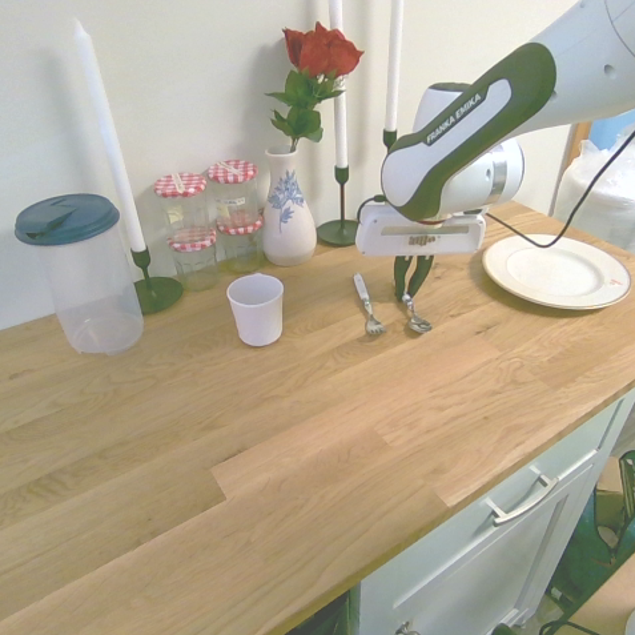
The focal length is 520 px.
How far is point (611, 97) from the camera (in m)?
0.439
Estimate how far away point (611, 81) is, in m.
0.427
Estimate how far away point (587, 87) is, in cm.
43.6
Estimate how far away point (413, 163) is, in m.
0.579
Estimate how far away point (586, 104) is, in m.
0.449
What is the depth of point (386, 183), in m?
0.619
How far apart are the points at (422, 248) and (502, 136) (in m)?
0.321
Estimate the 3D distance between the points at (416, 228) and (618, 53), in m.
0.394
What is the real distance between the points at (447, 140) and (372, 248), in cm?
27.5
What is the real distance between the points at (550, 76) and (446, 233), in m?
0.366
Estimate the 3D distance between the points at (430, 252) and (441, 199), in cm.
22.5
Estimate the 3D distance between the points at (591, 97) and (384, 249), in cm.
39.1
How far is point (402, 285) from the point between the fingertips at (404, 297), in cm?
3.8
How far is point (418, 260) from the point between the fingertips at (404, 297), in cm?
7.9
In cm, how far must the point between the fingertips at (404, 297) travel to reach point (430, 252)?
10.7
